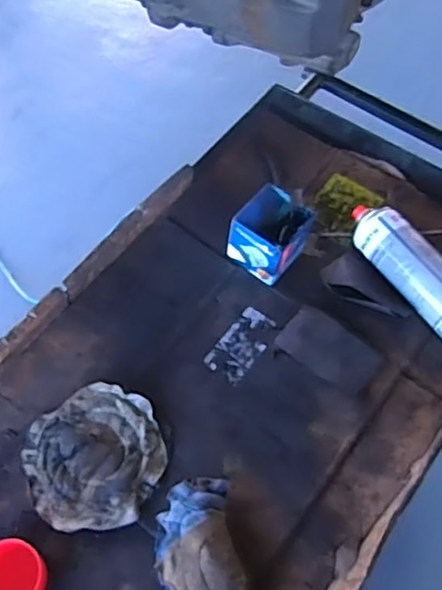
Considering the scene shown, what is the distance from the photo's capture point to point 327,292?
0.82 meters

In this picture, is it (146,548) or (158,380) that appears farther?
(158,380)

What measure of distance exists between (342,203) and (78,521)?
0.54 meters

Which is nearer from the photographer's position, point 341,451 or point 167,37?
point 341,451

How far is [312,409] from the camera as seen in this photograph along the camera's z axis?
29.21 inches

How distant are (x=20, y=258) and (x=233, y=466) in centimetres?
144.9

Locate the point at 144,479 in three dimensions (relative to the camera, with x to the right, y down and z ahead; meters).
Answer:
(-0.087, 0.207, 0.680)

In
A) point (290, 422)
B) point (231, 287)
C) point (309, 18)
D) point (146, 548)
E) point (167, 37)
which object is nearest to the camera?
point (309, 18)

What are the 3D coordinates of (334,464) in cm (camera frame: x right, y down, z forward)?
(12.4, 19.0, 71.0)

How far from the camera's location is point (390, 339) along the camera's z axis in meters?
0.78

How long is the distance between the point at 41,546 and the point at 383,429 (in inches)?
15.95

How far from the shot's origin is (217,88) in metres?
1.94

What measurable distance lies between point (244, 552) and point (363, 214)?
1.439ft

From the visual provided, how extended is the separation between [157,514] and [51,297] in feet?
0.92

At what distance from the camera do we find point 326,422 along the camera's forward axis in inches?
28.89

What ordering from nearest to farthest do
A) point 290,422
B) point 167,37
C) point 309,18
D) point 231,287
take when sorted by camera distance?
1. point 309,18
2. point 290,422
3. point 231,287
4. point 167,37

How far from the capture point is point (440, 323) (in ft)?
2.52

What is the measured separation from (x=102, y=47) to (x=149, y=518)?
183.2cm

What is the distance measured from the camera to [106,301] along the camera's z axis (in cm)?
77.5

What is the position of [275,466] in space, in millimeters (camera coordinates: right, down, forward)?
(58, 193, 702)

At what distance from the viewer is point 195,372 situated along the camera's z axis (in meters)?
0.76

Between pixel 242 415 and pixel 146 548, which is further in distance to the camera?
pixel 242 415

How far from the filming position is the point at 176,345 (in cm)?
76.9
